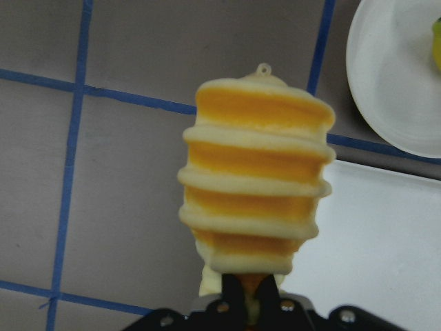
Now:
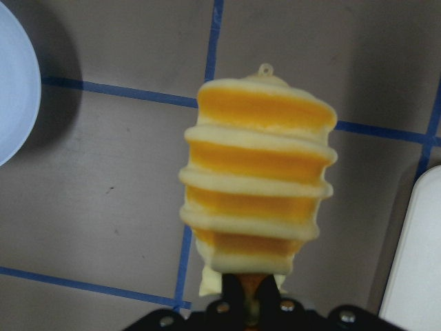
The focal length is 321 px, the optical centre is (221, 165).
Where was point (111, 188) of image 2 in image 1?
out of view
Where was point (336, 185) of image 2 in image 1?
hidden
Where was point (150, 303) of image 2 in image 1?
[26, 294]
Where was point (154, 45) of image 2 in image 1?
[24, 25]
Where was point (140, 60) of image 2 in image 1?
[10, 40]
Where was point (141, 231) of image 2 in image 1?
[15, 218]
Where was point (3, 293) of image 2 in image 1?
out of view
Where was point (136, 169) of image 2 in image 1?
[7, 153]
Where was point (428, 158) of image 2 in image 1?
hidden
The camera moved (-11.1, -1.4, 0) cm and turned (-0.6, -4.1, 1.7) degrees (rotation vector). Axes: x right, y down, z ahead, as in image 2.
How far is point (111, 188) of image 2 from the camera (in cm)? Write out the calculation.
Match in image 1: out of view, so can't triangulate
Estimated depth ≈ 37.0 cm
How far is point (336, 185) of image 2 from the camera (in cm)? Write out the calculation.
Match in image 1: hidden, so can't triangulate
Estimated depth ≈ 35.0 cm
